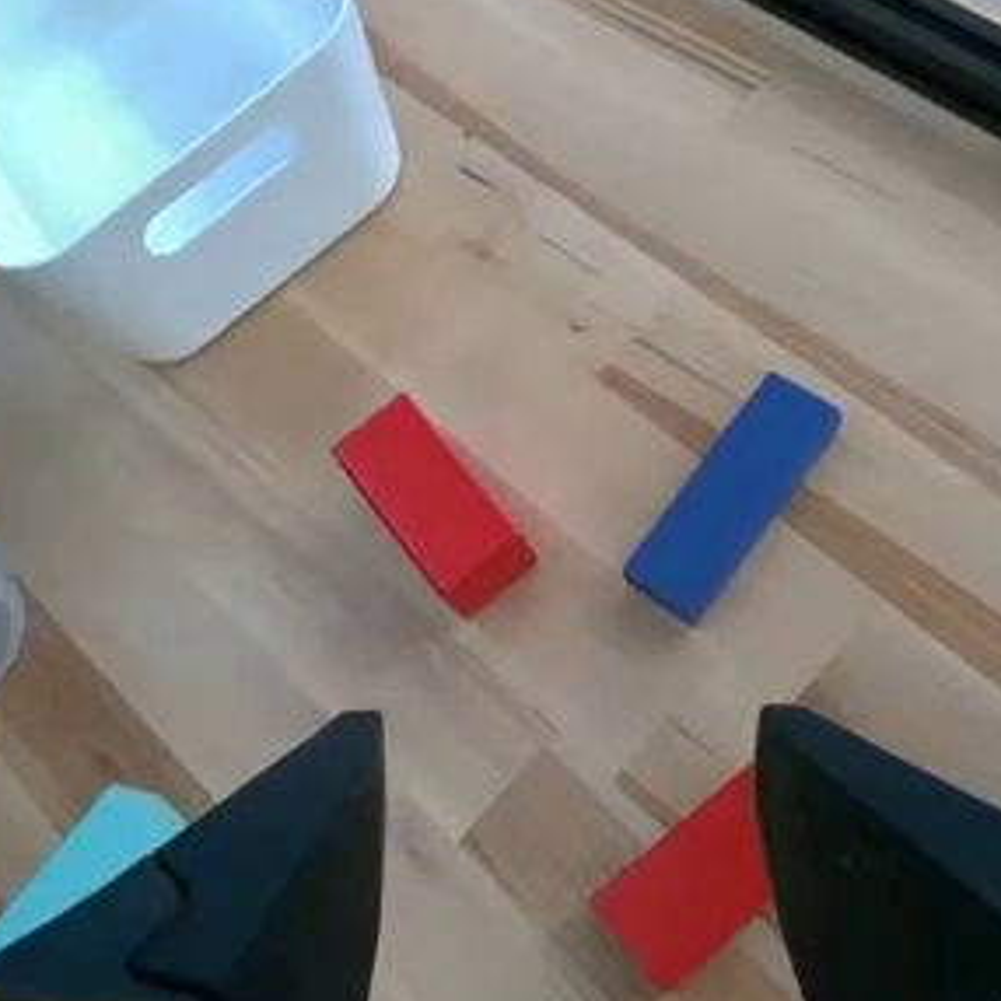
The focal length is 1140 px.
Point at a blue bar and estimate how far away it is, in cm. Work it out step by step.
Position in the image: (778, 435)
Endpoints: (658, 600), (808, 393)
Size in the image = √((808 − 658)² + (600 − 393)²) = 256 px
Real size ≈ 7.6 cm
Depth = focal length × real size ÷ size in the image = 1140 × 7.6 ÷ 256 = 33.8 cm
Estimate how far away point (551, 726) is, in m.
0.335
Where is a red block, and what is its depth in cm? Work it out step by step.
Position in the image: (449, 526)
Endpoints: (364, 420), (500, 589)
Size in the image = √((500 − 364)² + (589 − 420)²) = 217 px
Real size ≈ 6.6 cm
Depth = focal length × real size ÷ size in the image = 1140 × 6.6 ÷ 217 = 34.7 cm
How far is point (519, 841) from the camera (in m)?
0.327
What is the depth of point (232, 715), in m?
0.359
